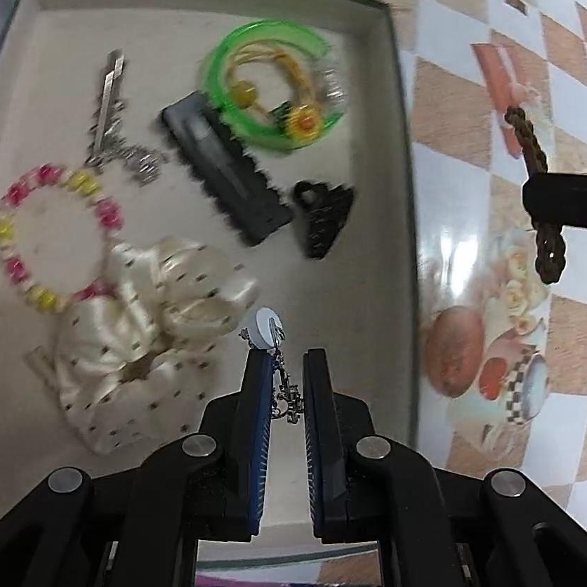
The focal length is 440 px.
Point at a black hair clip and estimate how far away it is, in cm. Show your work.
Location: (324, 203)
Edge pixels: (314, 258), (325, 183)
Apparent span = sqrt((325 - 314)^2 + (258 - 183)^2) = 76 px
Real span ≈ 3.7 cm
Depth = focal length * real span / apparent span = 440 * 3.7 / 76 = 21.4 cm
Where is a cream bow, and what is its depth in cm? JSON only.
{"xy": [133, 359], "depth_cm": 16.5}
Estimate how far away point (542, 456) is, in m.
0.233
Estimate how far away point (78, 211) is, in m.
0.191
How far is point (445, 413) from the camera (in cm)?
22.4
